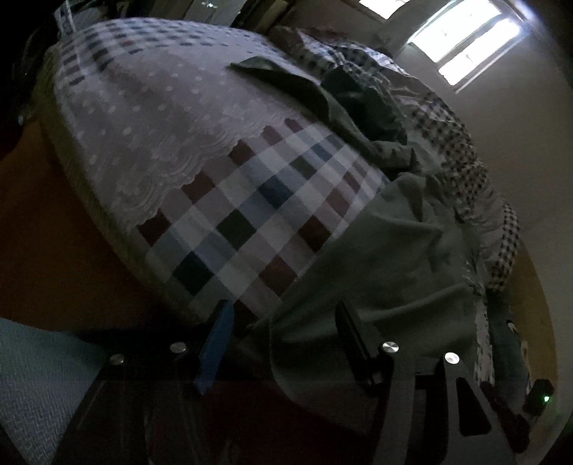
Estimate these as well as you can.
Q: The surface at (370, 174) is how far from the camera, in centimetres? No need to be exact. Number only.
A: 28
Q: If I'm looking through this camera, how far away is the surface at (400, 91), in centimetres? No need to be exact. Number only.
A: 65
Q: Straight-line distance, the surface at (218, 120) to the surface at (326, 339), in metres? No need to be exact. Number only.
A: 0.22
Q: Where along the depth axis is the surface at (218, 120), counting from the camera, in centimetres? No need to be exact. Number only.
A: 18
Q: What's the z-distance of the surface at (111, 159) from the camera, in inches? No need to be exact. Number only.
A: 5
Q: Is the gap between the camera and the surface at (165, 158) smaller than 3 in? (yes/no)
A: no
